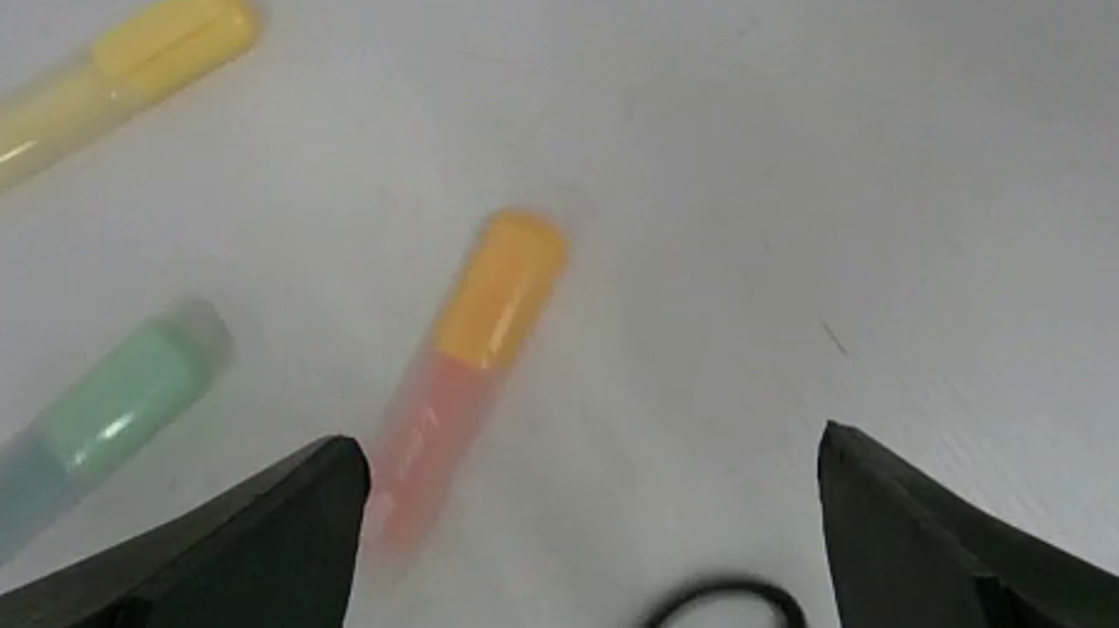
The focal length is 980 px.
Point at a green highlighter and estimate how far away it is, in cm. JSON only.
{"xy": [151, 379], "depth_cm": 27.0}
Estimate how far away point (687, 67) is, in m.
0.29
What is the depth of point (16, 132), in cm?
29.1
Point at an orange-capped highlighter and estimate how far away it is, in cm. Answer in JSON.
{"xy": [512, 270], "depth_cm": 27.3}
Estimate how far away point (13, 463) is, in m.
0.27
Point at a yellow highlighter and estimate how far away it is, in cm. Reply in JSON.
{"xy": [201, 28], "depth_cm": 29.2}
